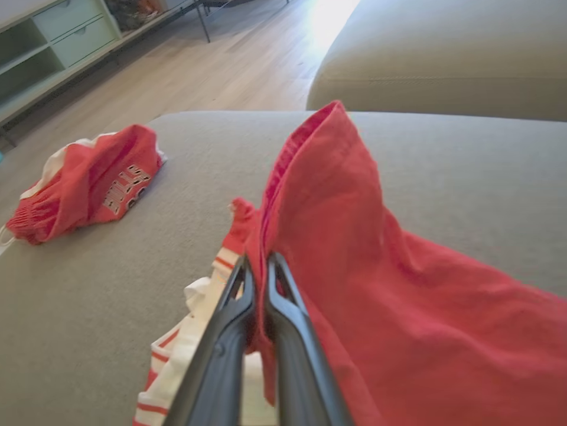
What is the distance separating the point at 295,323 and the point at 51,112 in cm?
244.6

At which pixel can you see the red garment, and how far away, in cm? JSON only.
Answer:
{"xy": [408, 331], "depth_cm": 15.5}

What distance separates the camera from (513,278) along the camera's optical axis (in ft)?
0.631

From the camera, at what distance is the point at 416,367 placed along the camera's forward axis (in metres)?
0.149

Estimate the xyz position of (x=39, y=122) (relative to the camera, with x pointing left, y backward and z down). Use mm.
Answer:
(1565, -1749, -586)

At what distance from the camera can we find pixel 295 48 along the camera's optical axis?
5.373 feet

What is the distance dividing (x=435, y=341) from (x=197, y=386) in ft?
0.462

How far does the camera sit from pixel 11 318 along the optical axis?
0.264 meters

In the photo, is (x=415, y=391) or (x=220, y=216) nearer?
(x=415, y=391)

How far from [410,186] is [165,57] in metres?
2.273

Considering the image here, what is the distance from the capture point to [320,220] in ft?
0.480

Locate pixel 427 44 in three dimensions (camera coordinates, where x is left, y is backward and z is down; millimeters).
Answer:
(-237, -521, -278)

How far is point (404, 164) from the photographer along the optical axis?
11.26 inches

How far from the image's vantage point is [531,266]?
0.644 ft

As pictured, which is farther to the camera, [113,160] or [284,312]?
[113,160]

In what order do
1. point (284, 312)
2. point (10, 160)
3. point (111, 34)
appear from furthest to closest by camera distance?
1. point (111, 34)
2. point (10, 160)
3. point (284, 312)

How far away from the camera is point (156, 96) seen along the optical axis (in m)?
1.622

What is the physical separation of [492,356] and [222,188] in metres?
0.259
